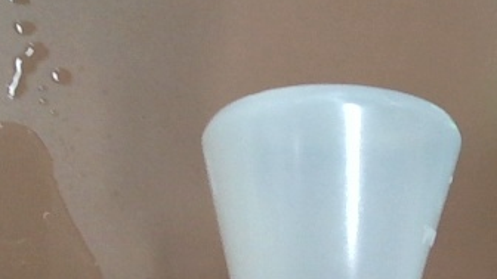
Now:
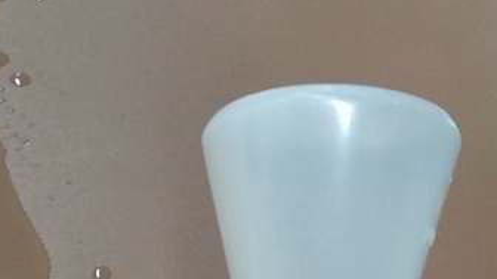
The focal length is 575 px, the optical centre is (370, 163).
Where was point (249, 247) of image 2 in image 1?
moved
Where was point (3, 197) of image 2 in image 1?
[53, 211]
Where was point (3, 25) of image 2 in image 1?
[39, 9]
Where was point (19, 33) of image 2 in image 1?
[57, 18]
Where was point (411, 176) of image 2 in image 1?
moved
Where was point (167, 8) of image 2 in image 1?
out of view
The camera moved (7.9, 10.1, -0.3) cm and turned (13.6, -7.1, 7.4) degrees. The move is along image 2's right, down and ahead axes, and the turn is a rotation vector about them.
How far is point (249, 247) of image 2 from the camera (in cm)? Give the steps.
Match in image 1: it moved, so can't triangulate
Estimated depth ≈ 13.3 cm
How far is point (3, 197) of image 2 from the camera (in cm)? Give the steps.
Match in image 1: (53, 211)
Lens distortion: small
Corrected for the turn = (53, 211) rotated by (-13.6, 7.1, -7.4) degrees = (143, 383)
Disparity in y = 383 − 197 = 186 px
Pixels from centre = 383 − 163 = 220 px
Depth = (focal length × move down − pixels from centre × move ahead) / disparity = (575 × 10.1 − 220 × (-0.3)) / 186 = (5807.5 − (-66)) / 186 = 5873.5 / 186 = 31.6 cm
